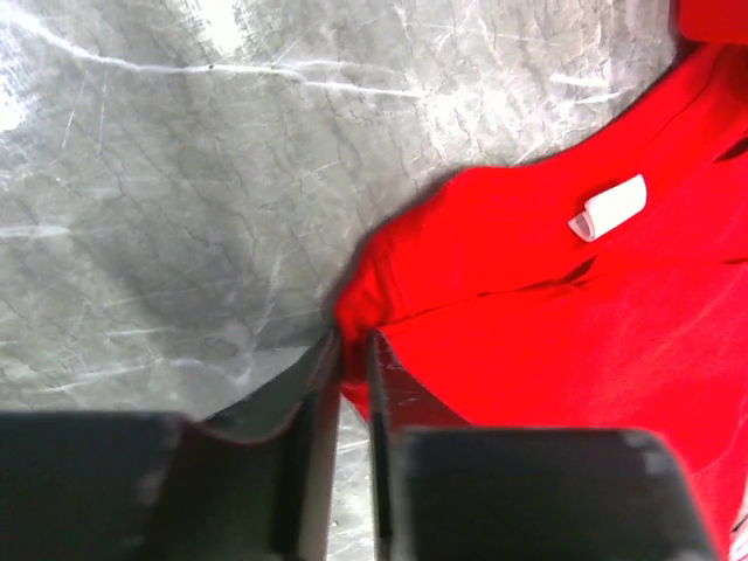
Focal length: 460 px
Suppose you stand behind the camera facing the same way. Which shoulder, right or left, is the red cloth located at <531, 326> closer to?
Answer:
right
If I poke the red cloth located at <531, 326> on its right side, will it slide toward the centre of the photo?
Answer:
yes
